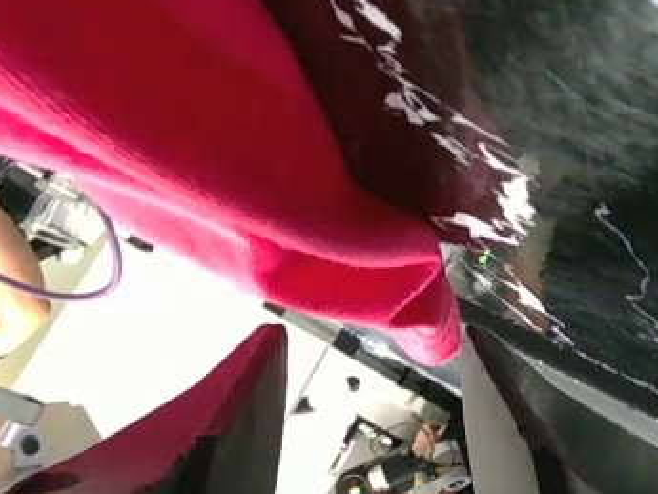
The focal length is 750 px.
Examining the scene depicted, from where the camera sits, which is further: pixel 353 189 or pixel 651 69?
pixel 353 189

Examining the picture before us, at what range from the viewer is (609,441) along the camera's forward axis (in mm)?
87

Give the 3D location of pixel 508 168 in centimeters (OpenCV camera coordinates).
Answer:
(2.3, -1.0, 9.4)

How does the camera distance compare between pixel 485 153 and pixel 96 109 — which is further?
pixel 485 153

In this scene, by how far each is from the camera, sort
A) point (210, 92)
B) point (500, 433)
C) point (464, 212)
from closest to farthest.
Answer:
point (210, 92), point (500, 433), point (464, 212)

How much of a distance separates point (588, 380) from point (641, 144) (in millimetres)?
175

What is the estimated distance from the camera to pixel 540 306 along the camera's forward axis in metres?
0.161

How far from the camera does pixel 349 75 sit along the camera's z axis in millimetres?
95

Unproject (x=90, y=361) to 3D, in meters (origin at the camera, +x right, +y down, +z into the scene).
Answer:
(-0.587, 0.283, 1.892)

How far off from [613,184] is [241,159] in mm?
44

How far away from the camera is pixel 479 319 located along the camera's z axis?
0.704ft

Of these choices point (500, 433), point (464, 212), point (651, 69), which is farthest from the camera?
point (464, 212)

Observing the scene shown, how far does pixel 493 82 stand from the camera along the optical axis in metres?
0.074

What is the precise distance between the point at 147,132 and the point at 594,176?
0.049m

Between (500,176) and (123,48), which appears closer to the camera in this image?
(123,48)

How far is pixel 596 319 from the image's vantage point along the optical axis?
0.471 feet

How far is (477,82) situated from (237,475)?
5.9cm

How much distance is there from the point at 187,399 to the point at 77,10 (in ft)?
0.188

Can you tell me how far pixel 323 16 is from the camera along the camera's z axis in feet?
0.270

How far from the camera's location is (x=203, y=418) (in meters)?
0.098

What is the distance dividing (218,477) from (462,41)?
0.183ft

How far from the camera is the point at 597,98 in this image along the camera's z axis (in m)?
0.065

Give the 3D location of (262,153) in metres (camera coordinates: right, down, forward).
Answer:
(-0.008, -0.012, 0.095)
